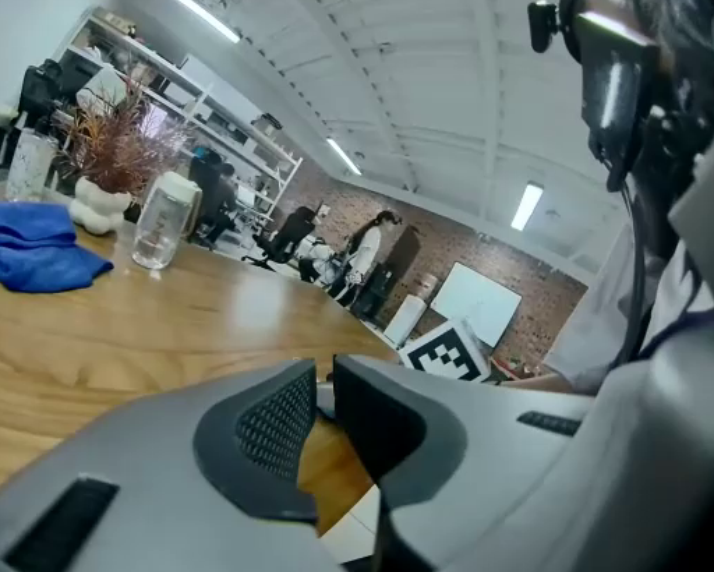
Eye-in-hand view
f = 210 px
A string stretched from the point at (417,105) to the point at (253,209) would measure 278 centimeters.
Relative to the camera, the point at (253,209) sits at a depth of 291 centimeters.
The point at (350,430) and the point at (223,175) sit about 255 centimeters from each other.
